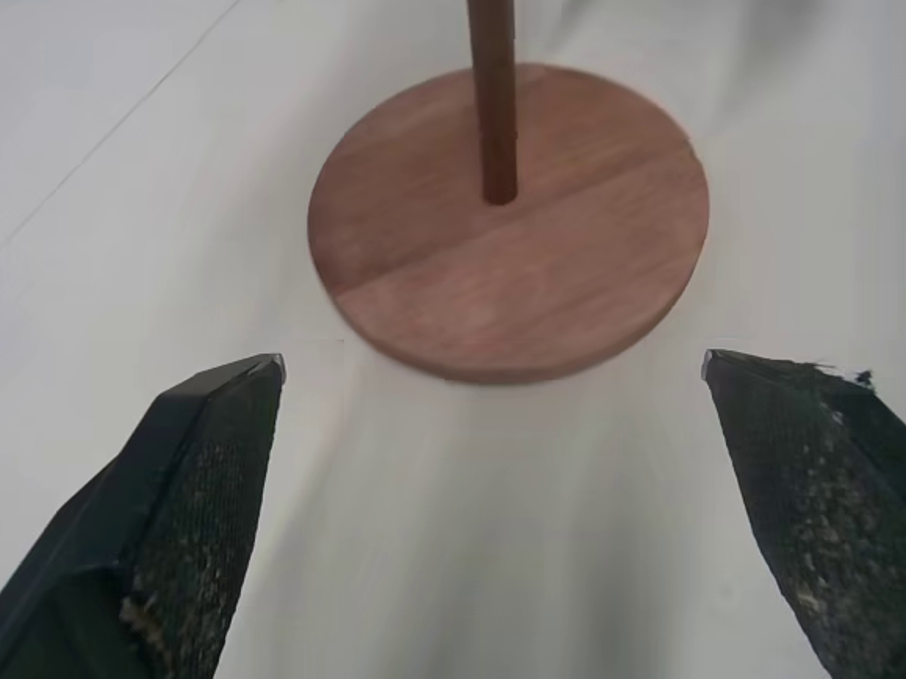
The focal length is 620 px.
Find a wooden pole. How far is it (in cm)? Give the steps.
Pixel: (495, 96)
Edges: (475, 72), (514, 71)
Span in pixels = sqrt((514 - 475)**2 + (72 - 71)**2) = 39 px
True span ~ 1.1 cm
Distance from the camera = focal length * true span / span in pixels = 620 * 1.1 / 39 = 17.5 cm
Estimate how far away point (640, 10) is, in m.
0.28
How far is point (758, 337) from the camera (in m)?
0.19
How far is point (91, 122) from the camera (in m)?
0.30
